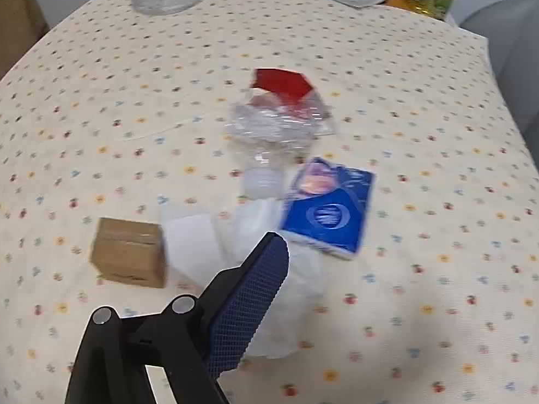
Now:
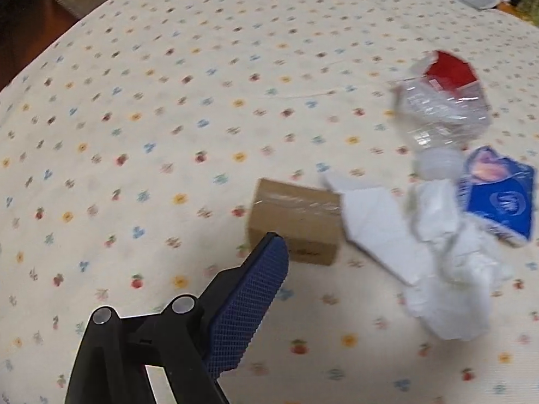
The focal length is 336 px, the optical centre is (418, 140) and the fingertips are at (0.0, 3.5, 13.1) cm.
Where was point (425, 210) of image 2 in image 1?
[238, 232]
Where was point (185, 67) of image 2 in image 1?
[66, 123]
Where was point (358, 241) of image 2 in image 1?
[175, 266]
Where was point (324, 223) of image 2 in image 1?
[142, 252]
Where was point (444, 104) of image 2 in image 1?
[262, 124]
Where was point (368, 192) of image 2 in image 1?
[190, 220]
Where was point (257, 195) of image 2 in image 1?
[98, 233]
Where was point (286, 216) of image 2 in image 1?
[114, 249]
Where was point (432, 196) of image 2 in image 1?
[248, 216]
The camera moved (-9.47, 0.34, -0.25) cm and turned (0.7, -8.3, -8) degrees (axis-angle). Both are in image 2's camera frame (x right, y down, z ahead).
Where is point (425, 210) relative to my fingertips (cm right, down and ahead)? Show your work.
In image 1: (238, 232)
Lens distortion: too large to triangulate
Estimated depth ≈ 19.5 cm
Right of the camera = (x − centre x) × depth ÷ focal length = (425 − 418) × 19.5 ÷ 336 = 0.4 cm
Down from the camera = (y − centre y) × depth ÷ focal length = (210 − 140) × 19.5 ÷ 336 = 4.1 cm
Offset = (right, down, depth) − fingertips = (0.4, 4.1, 19.5) − (0.0, 3.5, 13.1) = (0.4, 0.6, 6.4) cm
Would closing now pinch that exact spot? no
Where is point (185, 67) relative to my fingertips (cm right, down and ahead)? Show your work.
In image 1: (66, 123)
Lens distortion: too large to triangulate
Estimated depth ≈ 21.5 cm
Right of the camera ≈ -18.5 cm
Down from the camera ≈ -5.8 cm
Offset = (right, down, depth) − fingertips = (-18.5, -5.8, 21.5) − (0.0, 3.5, 13.1) = (-18.5, -9.3, 8.4) cm
Would closing now pinch that exact spot? no
